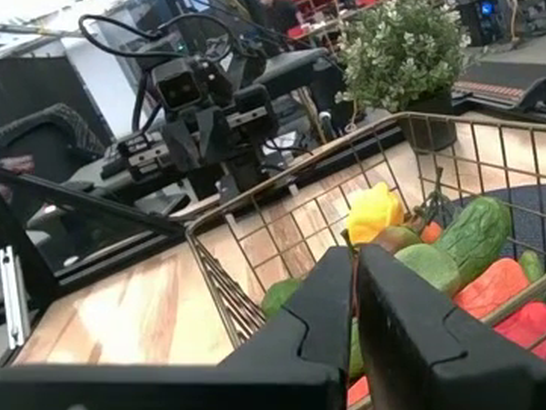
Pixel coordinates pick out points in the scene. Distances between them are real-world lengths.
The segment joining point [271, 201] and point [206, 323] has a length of 0.24 m.
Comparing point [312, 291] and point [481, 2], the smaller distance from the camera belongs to point [312, 291].
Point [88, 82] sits 3.69 m from the camera.
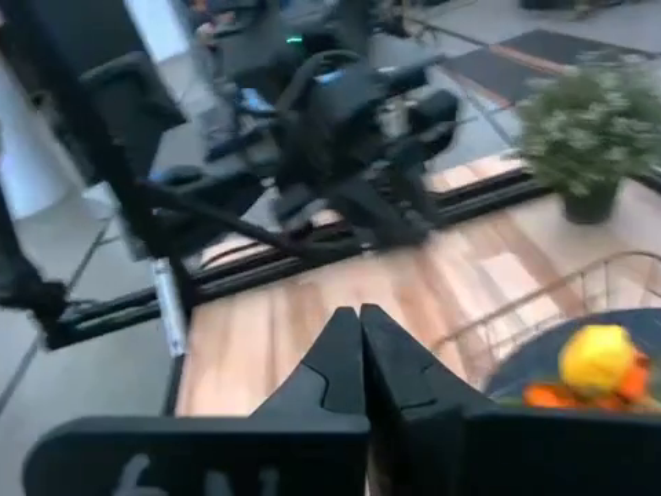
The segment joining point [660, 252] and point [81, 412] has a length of 1.99 m.
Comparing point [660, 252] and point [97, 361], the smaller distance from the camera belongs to point [660, 252].
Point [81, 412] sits 1.77 m from the camera.
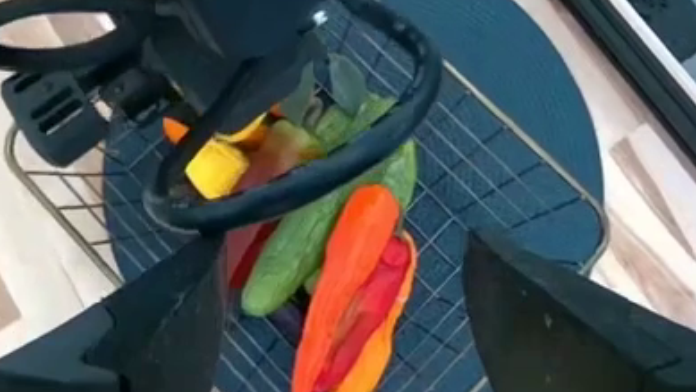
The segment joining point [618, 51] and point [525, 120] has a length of 0.09 m.
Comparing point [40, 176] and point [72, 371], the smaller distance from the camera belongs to point [72, 371].
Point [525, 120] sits 0.46 m from the camera.
